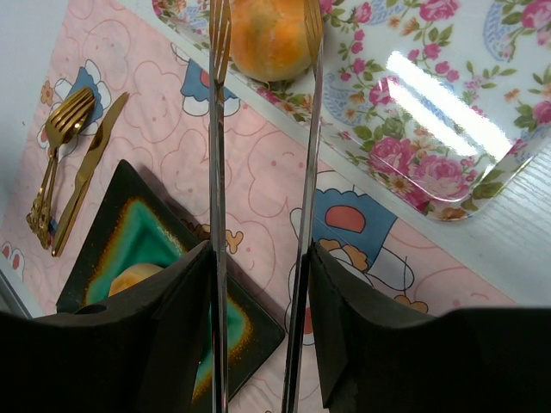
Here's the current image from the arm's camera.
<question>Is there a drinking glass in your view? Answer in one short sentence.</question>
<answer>No, I don't see a drinking glass.</answer>
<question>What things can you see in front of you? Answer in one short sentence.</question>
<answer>I see a floral tray, a round orange item held by metal tongs, a dark square plate with a roundish item on it, gold-coloured cutlery and a pink patterned cloth or mat.</answer>
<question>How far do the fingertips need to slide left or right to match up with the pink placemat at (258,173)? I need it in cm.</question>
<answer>0.7 cm to the left</answer>
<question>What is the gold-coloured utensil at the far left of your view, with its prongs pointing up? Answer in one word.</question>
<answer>Fork</answer>
